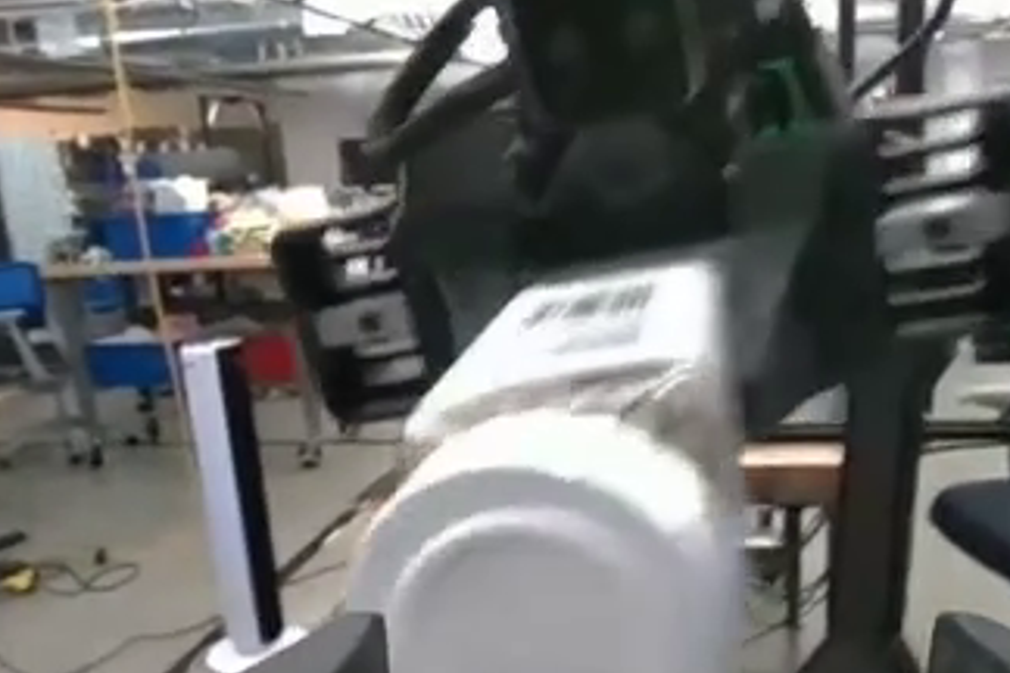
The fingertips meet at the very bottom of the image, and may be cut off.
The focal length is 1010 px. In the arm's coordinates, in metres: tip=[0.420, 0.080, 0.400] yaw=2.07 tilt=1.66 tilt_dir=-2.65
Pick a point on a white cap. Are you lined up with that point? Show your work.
White cap: pixel (556, 621)
Going straight down, the gripper lands at: (670, 664)
Gap right in the image ≈ -0.011 m
Gap up in the image ≈ 0.000 m
Image right, in the arm's axes = (cos(yaw), sin(yaw)) = (cos(2.07), sin(2.07)) = (-0.479, 0.878)
Image up, in the arm's axes = (-sin(yaw), cos(yaw)) = (-0.878, -0.479)
Move = gap right × image right + gap up × image up = -0.011 × (-0.479, 0.878) + 0.000 × (-0.878, -0.479) = (0.005, -0.010) m
Goal = tip + move = (0.420, 0.080) + (0.005, -0.010) = (0.425, 0.070) m
Length of the move = √(0.005² + (-0.010)²) = 0.011 m
Lined up (within 0.02 m)? 0.011 < 0.02, so yes
